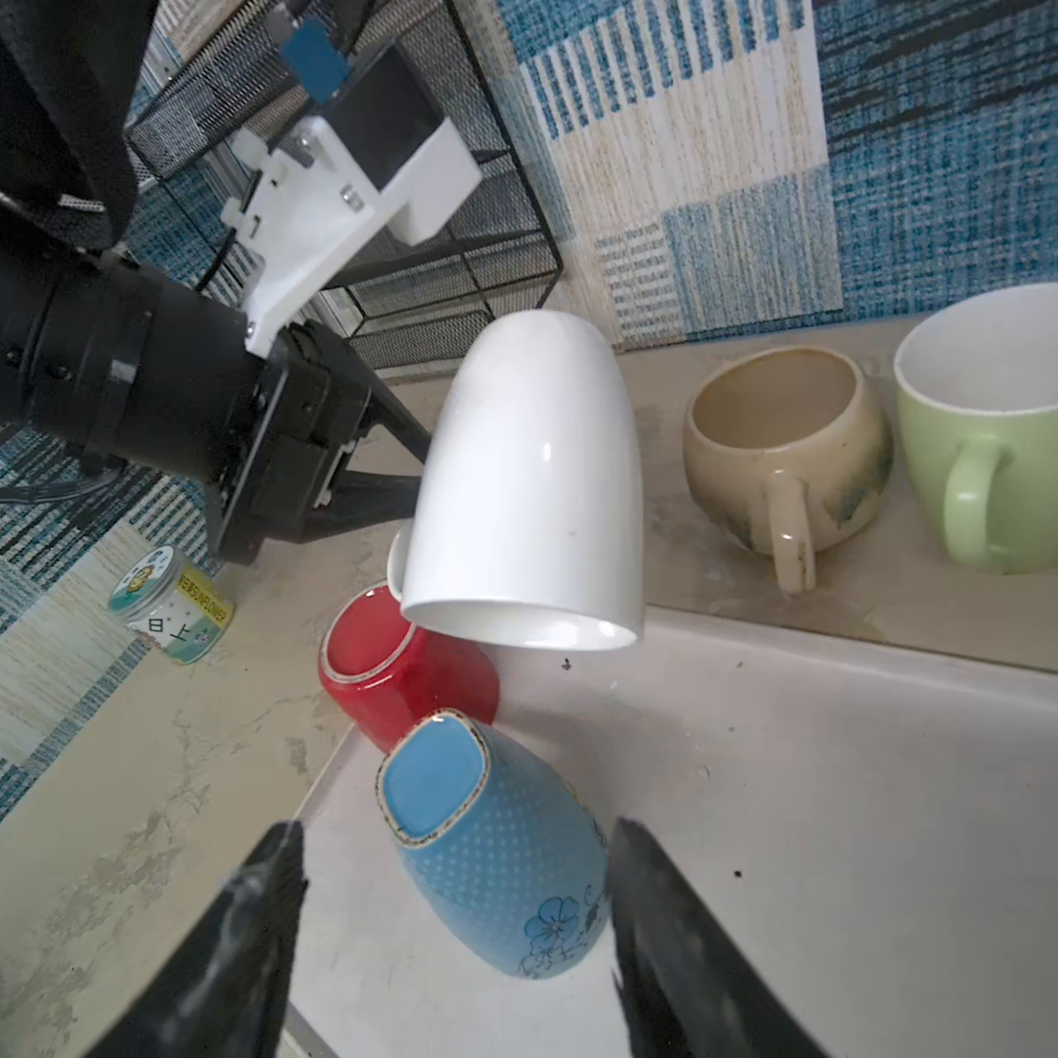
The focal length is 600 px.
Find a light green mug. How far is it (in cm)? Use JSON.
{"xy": [1028, 373], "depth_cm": 27.9}
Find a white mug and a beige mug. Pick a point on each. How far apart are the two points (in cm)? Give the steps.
White mug: pixel (515, 558), depth ≈ 17.6 cm
Beige mug: pixel (780, 407), depth ≈ 35.4 cm
Difference across the image ≈ 19.1 cm
Depth difference = 35.4 - 17.6 = 17.8 cm
Total distance = √(difference across the image² + depth difference²) = √(19.1² + 17.8²) = 26.1 cm
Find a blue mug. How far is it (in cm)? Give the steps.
Position in the image: (504, 845)
Edge pixels: (427, 899), (568, 786)
Size in pixels = √((568 - 427)² + (899 - 786)²) = 181 px
Actual size ≈ 7.2 cm
Depth = focal length × actual size / size in pixels = 600 × 7.2 / 181 = 23.9 cm
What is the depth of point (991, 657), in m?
0.269
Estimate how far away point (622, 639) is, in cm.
20.1
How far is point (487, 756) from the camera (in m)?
0.241
